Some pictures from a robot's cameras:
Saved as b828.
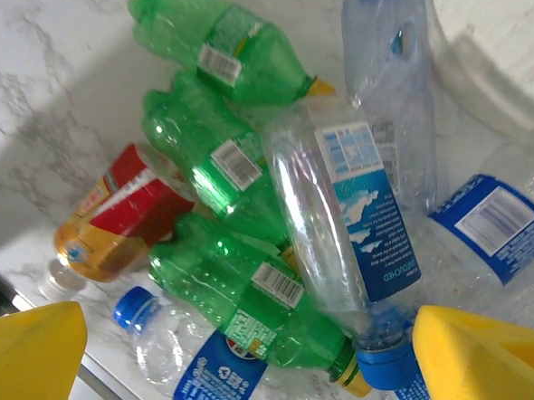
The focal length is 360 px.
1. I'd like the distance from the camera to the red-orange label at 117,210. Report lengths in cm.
Close to 23.4 cm.
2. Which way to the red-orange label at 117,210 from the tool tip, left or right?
Should be left.
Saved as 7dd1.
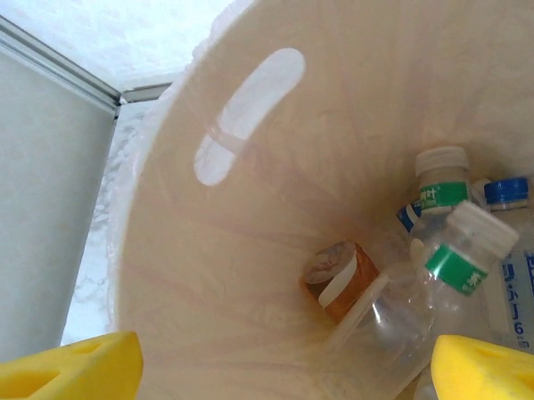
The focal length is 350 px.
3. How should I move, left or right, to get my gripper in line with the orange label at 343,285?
Right, no doubt.
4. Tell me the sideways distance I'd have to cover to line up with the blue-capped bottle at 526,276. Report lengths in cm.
About 19.0 cm to the right, I think.
